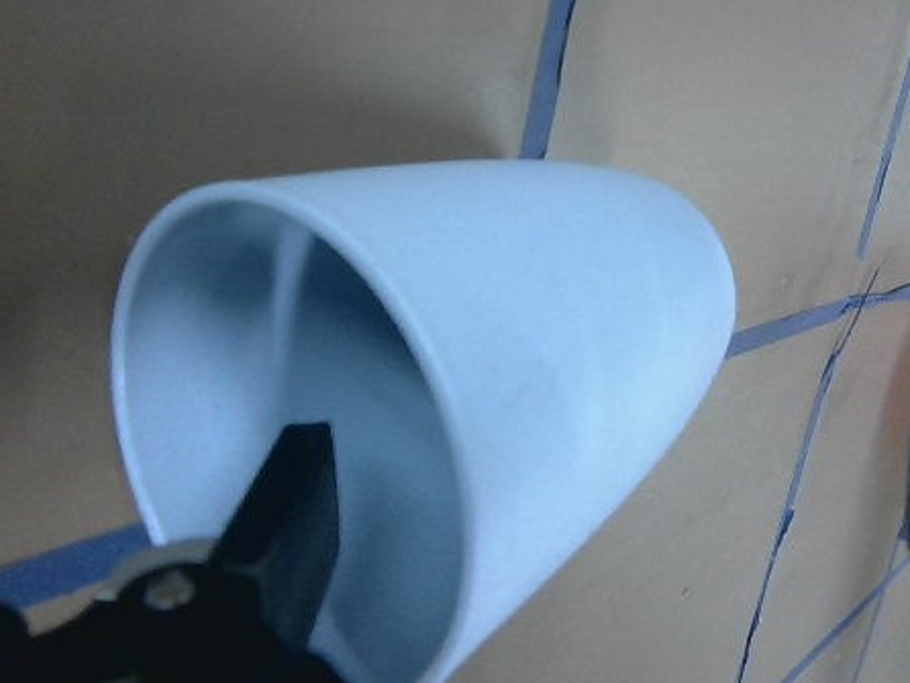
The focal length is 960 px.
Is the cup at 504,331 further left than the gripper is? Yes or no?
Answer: Yes
